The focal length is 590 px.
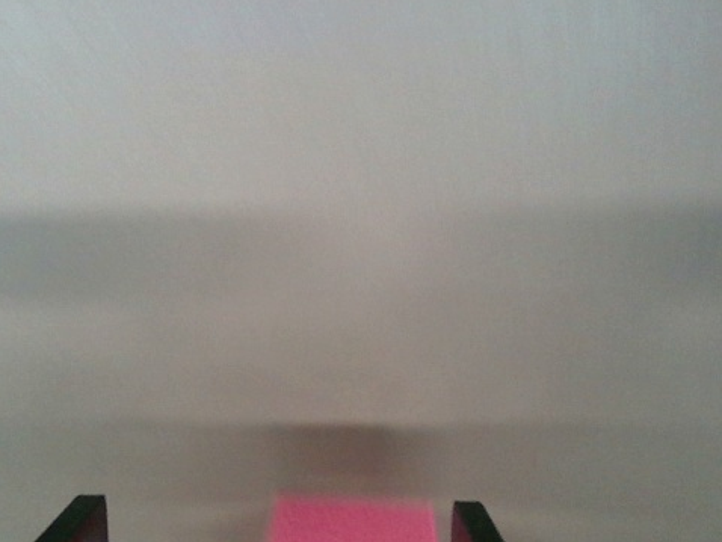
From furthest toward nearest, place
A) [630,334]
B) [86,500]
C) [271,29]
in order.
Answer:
1. [630,334]
2. [271,29]
3. [86,500]

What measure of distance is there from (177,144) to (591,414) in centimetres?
16.5

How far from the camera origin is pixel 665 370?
0.200 meters

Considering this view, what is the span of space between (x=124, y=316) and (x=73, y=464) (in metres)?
0.067

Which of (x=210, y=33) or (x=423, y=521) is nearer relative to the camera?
(x=210, y=33)

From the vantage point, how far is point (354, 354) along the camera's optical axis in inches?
7.78

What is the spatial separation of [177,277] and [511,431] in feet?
0.416

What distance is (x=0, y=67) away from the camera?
0.177 m

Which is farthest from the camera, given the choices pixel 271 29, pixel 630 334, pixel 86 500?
pixel 630 334

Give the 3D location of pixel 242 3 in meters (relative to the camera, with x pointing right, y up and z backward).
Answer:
(-0.035, 0.078, -0.173)

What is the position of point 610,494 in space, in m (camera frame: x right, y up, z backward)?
(0.090, -0.081, -0.212)

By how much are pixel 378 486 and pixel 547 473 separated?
61 mm

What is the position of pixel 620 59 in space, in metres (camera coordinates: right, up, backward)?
(0.074, 0.060, -0.177)

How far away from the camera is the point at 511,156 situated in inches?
7.18

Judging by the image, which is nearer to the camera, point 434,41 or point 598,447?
point 434,41

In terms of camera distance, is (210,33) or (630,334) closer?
(210,33)

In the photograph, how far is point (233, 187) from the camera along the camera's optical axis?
18.5 cm

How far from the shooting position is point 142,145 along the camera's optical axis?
183 millimetres

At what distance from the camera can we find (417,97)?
0.585 ft

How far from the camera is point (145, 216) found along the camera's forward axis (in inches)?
7.41

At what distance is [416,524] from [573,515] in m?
0.059

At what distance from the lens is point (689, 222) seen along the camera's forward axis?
0.188 meters
